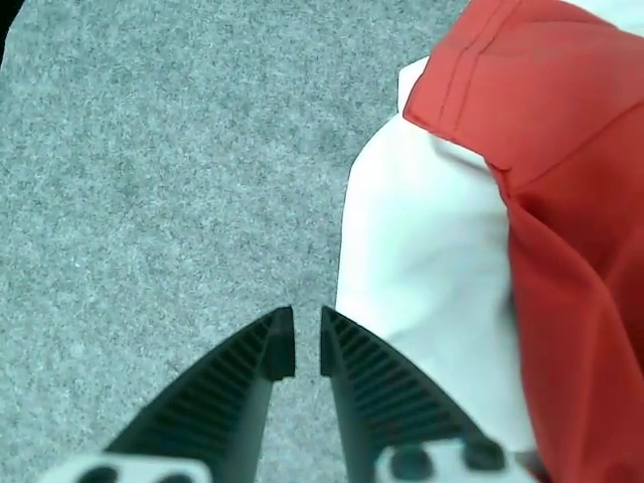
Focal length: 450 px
From the camera, how far is the white shirt near (423,282)? Tell me briefly.
Close to 16.4 centimeters.

Straight-line distance, the red shirt near (564,152) to the white shirt near (423,282)? Tell me briefly.
Close to 6.1 centimeters.

Is point (30,343) farther from the camera than the red shirt near (564,152), or is it the other way around? Tell me briefly.
Point (30,343) is deeper.

Which lies at a shorter distance from the camera: point (245,182) or point (438,205)? Tell me briefly.
point (438,205)

